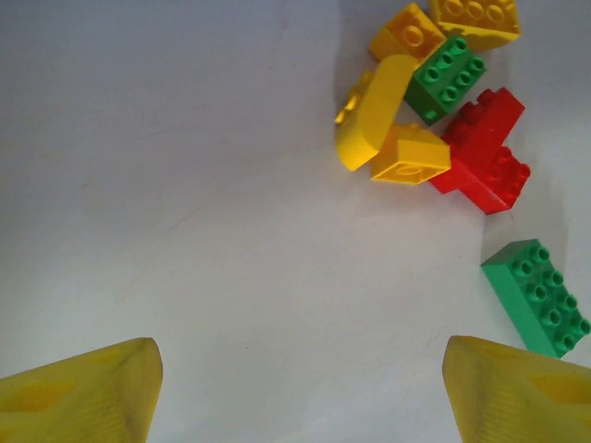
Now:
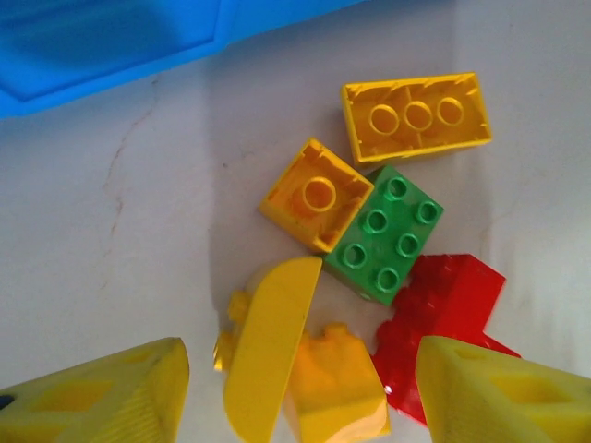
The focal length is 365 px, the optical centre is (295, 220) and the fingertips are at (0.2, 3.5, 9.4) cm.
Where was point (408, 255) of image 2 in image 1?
[465, 83]
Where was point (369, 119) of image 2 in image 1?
[446, 4]
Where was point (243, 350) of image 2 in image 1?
[370, 93]
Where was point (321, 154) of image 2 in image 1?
[416, 15]
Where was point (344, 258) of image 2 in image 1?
[425, 75]
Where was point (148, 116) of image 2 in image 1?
out of view
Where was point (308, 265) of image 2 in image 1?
[410, 59]
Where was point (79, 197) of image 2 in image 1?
[261, 15]
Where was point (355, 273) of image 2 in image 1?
[430, 87]
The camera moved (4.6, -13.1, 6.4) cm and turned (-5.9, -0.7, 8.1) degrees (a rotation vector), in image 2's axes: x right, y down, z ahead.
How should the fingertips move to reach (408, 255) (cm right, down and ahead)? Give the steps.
In image 1: (465, 83)
Lens distortion: small
Without the rotation = (465, 83) rotated by (5.9, 0.7, -8.1) degrees = (454, 13)
Parallax in y = 13 − 255 = -242 px
Pixels from centre = 13 − 220 = -207 px
Depth = (focal length × move down − pixels from centre × move ahead) / parallax = (365 × (-13.1) − (-207) × 6.4) / (-242) = (-4781.5 − (-1324.8)) / (-242) = -3456.7 / (-242) = 14.3 cm
Right of the camera = (x − centre x) × depth / focal length = (408 − 295) × 14.3 / 365 = 4.4 cm
Down from the camera = (y − centre y) × depth / focal length = (255 − 220) × 14.3 / 365 = 1.4 cm
Offset = (right, down, depth) − fingertips = (4.4, 1.4, 14.3) − (0.2, 3.5, 9.4) = (4.2, -2.1, 4.9) cm
Between the fingers? no
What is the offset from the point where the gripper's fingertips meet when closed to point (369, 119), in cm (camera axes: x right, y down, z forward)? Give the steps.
In image 1: (446, 4)
Lens distortion: small
Without the rotation = (446, 4) rotated by (5.9, 0.7, -8.1) degrees = (425, -73)
Parallax in y = -73 − 119 = -192 px
Pixels from centre = -73 − 220 = -293 px
Depth = (focal length × move down − pixels from centre × move ahead) / parallax = (365 × (-13.1) − (-293) × 6.4) / (-192) = (-4781.5 − (-1875.2)) / (-192) = -2906.3 / (-192) = 15.1 cm
Right of the camera = (x − centre x) × depth / focal length = (369 − 295) × 15.1 / 365 = 3.1 cm
Down from the camera = (y − centre y) × depth / focal length = (119 − 220) × 15.1 / 365 = -4.2 cm
Offset = (right, down, depth) − fingertips = (3.1, -4.2, 15.1) − (0.2, 3.5, 9.4) = (2.9, -7.7, 5.7) cm
Between the fingers? no
